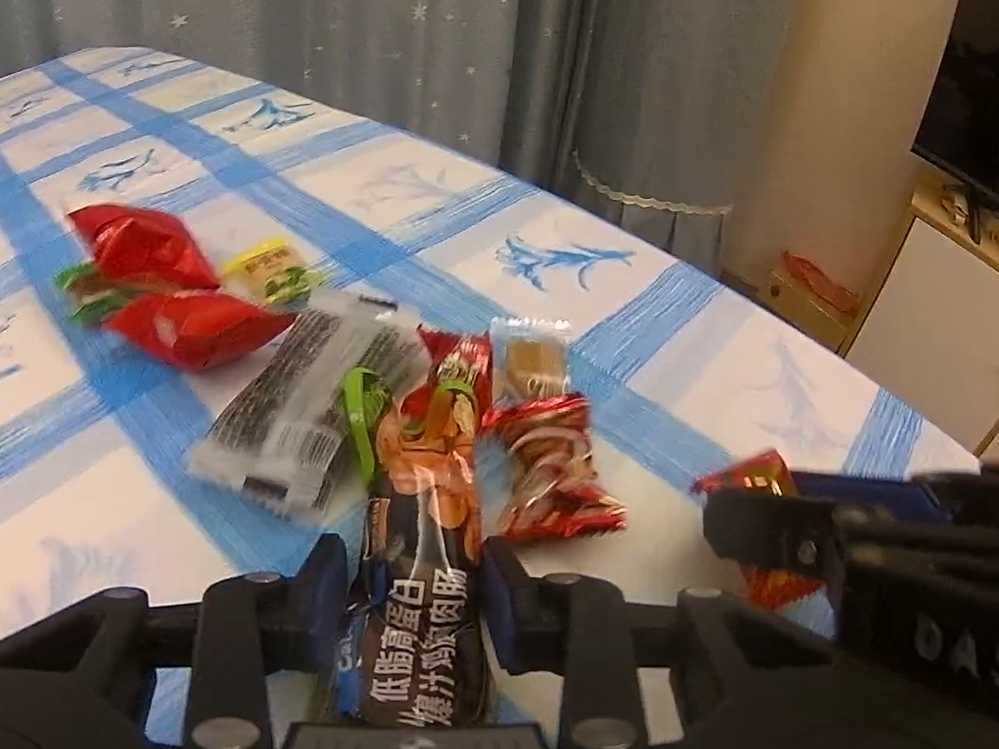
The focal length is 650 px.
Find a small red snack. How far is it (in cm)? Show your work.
Location: (214, 327)
Endpoints: (198, 292), (200, 368)
Apparent size = sqrt((200 - 198)**2 + (368 - 292)**2) = 76 px
Real size ~ 2.5 cm
Distance from the camera = focal length * real size / apparent size = 650 * 2.5 / 76 = 21.4 cm
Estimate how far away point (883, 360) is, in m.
1.041
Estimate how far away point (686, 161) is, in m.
1.101
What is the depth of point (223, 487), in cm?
18.9
